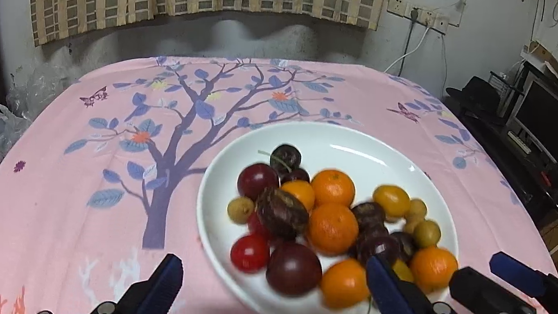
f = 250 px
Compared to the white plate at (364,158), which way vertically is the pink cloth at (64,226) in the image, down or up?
down
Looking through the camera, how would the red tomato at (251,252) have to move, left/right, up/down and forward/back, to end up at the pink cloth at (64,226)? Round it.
20 cm left, 1 cm up, 2 cm forward
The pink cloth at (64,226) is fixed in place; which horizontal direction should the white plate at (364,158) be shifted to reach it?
left
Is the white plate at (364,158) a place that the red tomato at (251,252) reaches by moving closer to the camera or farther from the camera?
farther
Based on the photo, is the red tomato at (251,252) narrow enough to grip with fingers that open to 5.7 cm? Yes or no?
yes
